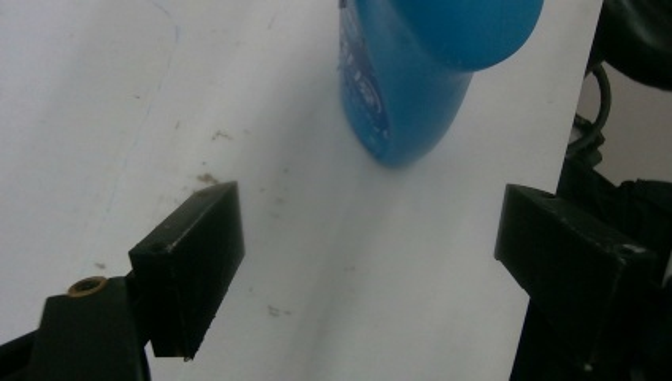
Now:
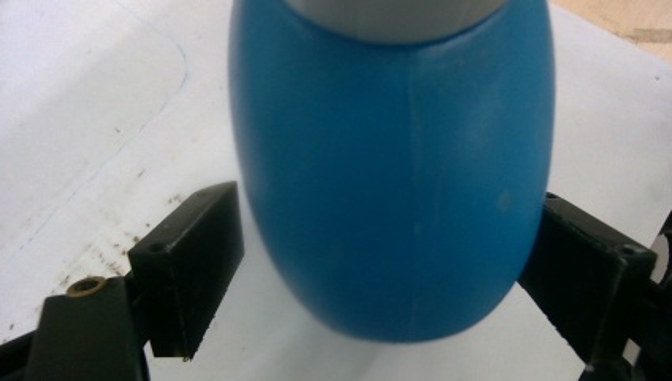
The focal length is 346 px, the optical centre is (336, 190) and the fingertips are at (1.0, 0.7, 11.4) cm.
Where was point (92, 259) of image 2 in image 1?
[170, 206]
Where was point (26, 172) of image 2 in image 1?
[72, 159]
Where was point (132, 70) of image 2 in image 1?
[123, 40]
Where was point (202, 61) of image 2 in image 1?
[185, 12]
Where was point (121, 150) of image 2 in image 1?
[149, 112]
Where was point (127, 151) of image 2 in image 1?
[155, 111]
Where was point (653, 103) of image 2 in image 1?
out of view
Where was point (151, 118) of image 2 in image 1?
[163, 76]
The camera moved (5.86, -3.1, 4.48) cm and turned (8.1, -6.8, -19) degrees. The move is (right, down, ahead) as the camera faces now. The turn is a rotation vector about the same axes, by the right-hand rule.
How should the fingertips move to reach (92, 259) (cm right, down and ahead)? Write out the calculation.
Same point in image 1: (170, 206)
Lens distortion: small
With the camera's turn undone = (170, 206) rotated by (-8.1, 6.8, 19) degrees = (212, 206)
Shift in x = 212 - 92 = 120 px
Pixels from centre = 212 - 336 = -124 px
Depth = (focal length * move right - pixels from centre * move ahead) / shift = (346 * 5.86 - (-124) * 4.48) / 120 = (2027.56 - (-555.52)) / 120 = 2583.08 / 120 = 21.5 cm
Right of the camera ≈ -15.3 cm
Down from the camera ≈ 4.3 cm
Offset = (right, down, depth) - fingertips = (-15.3, 4.3, 21.5) - (1.0, 0.7, 11.4) = (-16.3, 3.6, 10.1) cm
Between the fingers? no
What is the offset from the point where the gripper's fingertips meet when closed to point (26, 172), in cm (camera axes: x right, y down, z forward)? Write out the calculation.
Same point in image 1: (72, 159)
Lens distortion: small
With the camera's turn undone = (72, 159) rotated by (-8.1, 6.8, 19) degrees = (149, 137)
Shift in x = 149 - 26 = 123 px
Pixels from centre = 149 - 336 = -187 px
Depth = (focal length * move right - pixels from centre * move ahead) / shift = (346 * 5.86 - (-187) * 4.48) / 123 = (2027.56 - (-837.76)) / 123 = 2865.32 / 123 = 23.3 cm
Right of the camera ≈ -21.2 cm
Down from the camera ≈ -1.3 cm
Offset = (right, down, depth) - fingertips = (-21.2, -1.3, 23.3) - (1.0, 0.7, 11.4) = (-22.2, -2.0, 11.9) cm
Between the fingers? no
